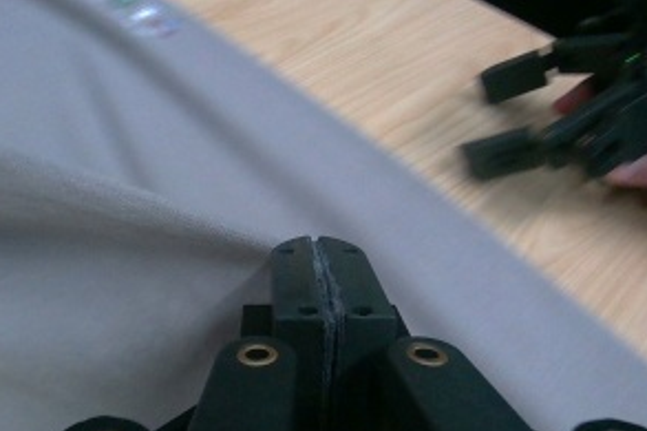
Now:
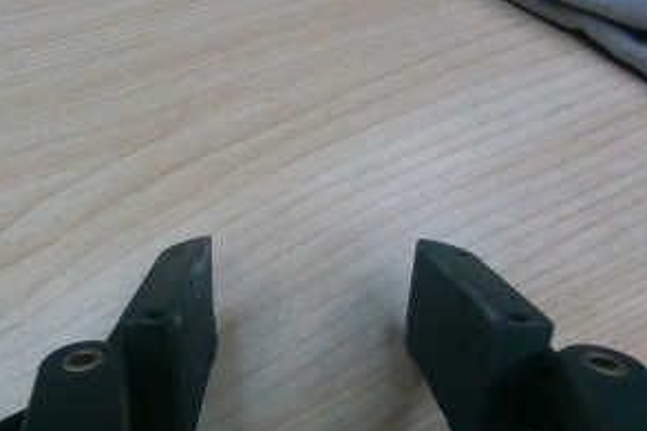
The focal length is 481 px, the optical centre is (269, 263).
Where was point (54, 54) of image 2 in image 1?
out of view
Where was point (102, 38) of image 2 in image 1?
out of view
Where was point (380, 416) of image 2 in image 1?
out of view
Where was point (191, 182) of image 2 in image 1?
out of view
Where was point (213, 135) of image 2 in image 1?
out of view
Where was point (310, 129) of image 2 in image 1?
out of view
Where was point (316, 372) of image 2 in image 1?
out of view
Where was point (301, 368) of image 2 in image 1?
out of view
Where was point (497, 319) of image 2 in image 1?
on the gripper
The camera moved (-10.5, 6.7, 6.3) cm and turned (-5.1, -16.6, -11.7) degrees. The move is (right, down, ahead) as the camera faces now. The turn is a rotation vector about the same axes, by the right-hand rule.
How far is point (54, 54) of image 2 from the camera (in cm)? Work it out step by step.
In image 1: out of view, so can't triangulate
Depth ≈ 16.5 cm
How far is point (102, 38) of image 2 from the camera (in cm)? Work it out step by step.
In image 1: out of view, so can't triangulate
Depth ≈ 16.8 cm
